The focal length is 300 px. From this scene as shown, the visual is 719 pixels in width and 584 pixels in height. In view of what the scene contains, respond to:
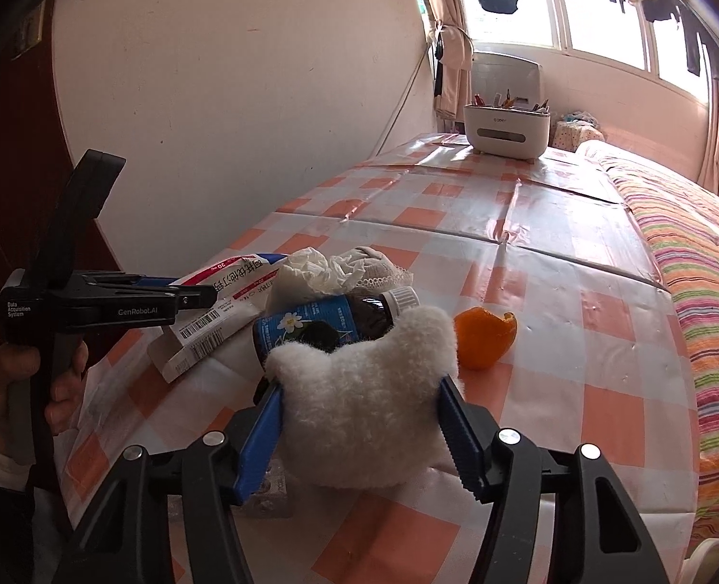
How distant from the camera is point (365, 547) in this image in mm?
104

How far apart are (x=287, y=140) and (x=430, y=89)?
3.320 ft

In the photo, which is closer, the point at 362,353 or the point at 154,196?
the point at 362,353

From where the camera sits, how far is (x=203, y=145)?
0.479 metres

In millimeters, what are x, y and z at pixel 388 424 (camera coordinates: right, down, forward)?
(11, 51, 106)

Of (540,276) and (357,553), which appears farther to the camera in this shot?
(540,276)

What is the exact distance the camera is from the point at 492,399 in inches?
6.29

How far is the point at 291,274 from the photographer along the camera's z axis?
195mm

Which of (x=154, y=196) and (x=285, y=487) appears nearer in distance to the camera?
(x=285, y=487)

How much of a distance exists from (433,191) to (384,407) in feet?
1.292

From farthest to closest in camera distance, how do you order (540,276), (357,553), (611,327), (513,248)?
(513,248)
(540,276)
(611,327)
(357,553)

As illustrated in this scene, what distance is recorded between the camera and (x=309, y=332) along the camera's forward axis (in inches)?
6.98

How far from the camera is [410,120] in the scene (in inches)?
43.92

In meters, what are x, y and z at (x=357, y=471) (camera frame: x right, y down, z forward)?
(-0.001, 0.073, 0.104)

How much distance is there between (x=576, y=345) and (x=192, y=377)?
0.305 metres

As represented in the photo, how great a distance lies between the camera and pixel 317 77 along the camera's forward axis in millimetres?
652

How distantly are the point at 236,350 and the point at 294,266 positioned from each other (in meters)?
0.090

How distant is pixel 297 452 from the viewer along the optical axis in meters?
0.105

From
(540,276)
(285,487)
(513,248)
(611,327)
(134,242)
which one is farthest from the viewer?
(134,242)

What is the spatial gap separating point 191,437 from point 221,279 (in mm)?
132

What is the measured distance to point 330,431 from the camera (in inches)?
4.13

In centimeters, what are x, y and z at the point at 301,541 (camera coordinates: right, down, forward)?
(-3.0, 12.7, 10.9)

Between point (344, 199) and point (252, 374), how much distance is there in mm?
324
